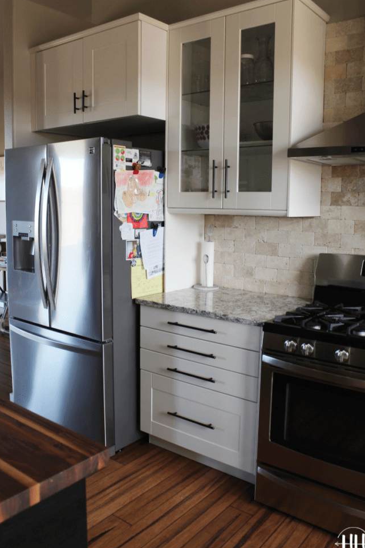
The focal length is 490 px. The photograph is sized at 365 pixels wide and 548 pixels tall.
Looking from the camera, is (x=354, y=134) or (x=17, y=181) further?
(x=17, y=181)

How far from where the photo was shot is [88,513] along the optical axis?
7.43 ft

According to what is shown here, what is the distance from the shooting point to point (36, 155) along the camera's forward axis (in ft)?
9.36

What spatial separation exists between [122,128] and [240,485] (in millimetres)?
2236

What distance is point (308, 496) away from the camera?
7.06 ft

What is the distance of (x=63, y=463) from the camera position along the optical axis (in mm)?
1075

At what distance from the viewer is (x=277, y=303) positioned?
2691mm

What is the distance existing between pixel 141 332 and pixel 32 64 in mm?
1959

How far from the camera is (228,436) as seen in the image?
2.47 m

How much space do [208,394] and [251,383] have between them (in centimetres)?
27

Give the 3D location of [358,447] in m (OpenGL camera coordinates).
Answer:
(0.71, -0.70, -2.00)

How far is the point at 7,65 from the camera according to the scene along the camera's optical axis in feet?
10.5

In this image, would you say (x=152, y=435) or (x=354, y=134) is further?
(x=152, y=435)

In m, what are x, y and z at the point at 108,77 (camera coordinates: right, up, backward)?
(-0.43, 1.13, -2.81)

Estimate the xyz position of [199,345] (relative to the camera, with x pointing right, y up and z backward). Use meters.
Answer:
(0.09, -0.37, -2.54)

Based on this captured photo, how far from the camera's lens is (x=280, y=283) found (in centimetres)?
292

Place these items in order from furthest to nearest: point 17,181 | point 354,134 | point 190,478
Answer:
point 17,181
point 190,478
point 354,134

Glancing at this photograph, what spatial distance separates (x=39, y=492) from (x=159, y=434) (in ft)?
6.07

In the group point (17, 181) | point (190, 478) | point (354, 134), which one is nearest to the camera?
point (354, 134)

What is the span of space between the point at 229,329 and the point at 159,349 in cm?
50

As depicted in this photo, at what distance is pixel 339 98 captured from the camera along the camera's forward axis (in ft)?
8.57

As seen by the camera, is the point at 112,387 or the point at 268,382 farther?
the point at 112,387

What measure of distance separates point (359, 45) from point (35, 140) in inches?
83.4
